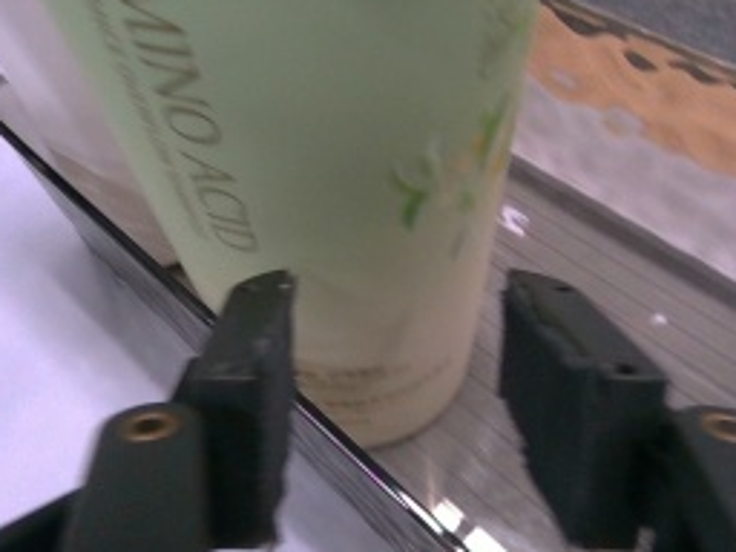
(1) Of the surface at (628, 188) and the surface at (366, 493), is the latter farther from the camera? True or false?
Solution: False.
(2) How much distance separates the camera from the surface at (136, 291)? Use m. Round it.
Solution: 0.23 m.
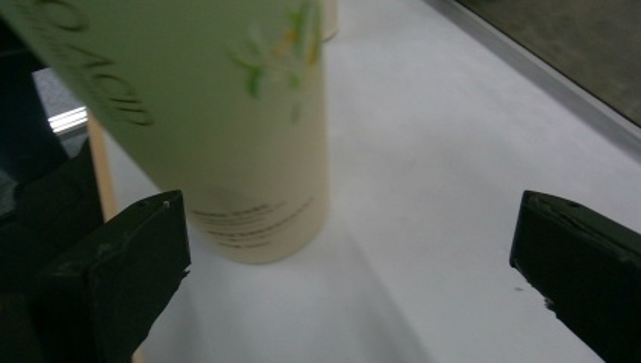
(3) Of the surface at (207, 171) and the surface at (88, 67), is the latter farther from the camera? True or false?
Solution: False.
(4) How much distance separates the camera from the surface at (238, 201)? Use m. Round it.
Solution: 0.12 m.
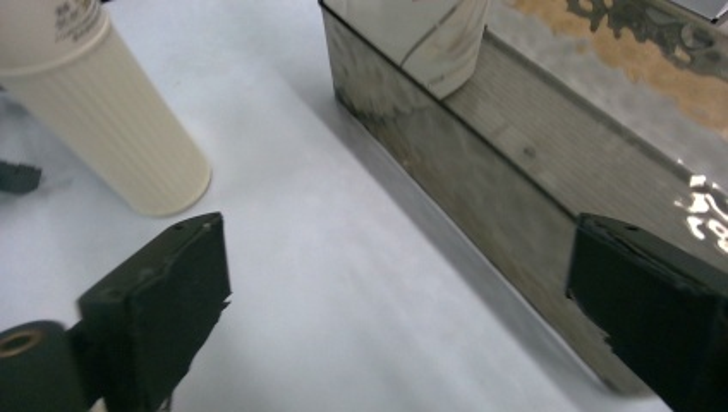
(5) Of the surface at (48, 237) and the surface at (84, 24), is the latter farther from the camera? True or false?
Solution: False.
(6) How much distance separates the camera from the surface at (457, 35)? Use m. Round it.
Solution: 0.23 m.
